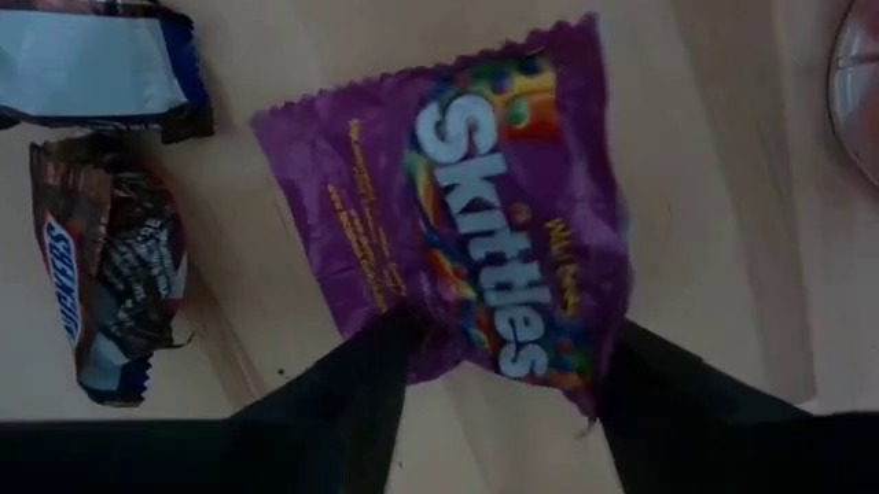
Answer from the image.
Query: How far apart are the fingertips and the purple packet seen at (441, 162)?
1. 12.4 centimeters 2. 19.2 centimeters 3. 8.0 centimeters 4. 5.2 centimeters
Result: 4. 5.2 centimeters
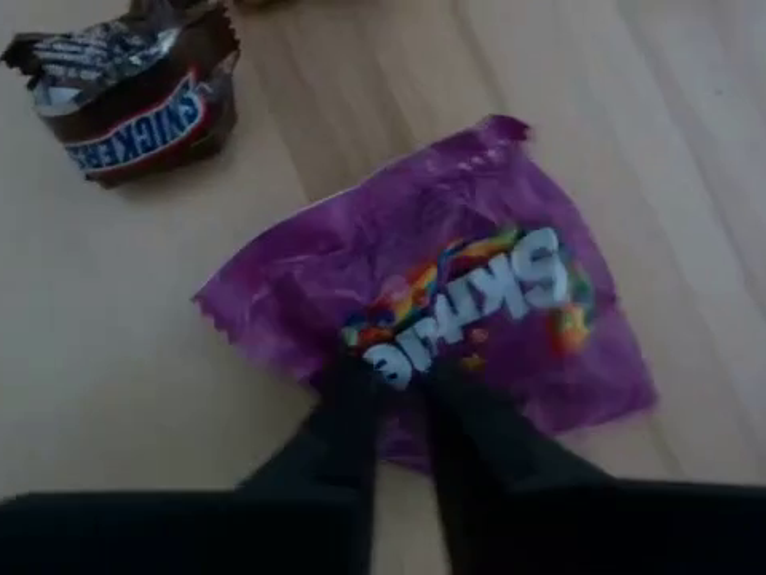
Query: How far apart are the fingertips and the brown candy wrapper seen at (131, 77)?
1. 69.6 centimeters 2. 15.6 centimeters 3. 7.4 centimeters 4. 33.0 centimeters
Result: 3. 7.4 centimeters
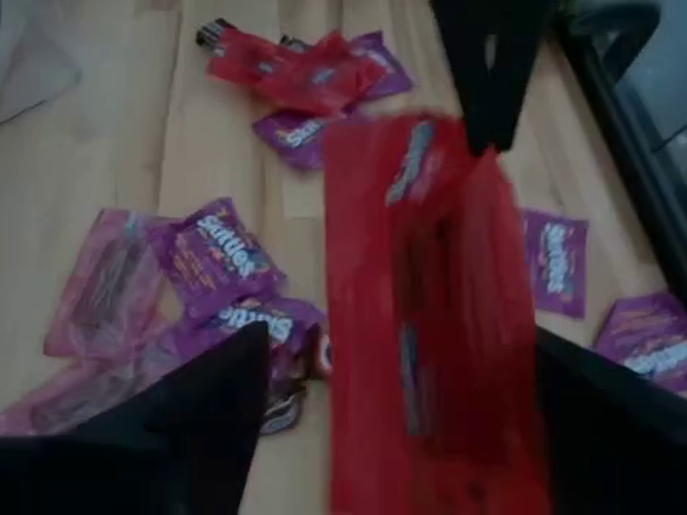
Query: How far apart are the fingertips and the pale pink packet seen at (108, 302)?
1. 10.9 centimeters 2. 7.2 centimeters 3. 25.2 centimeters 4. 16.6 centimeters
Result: 3. 25.2 centimeters
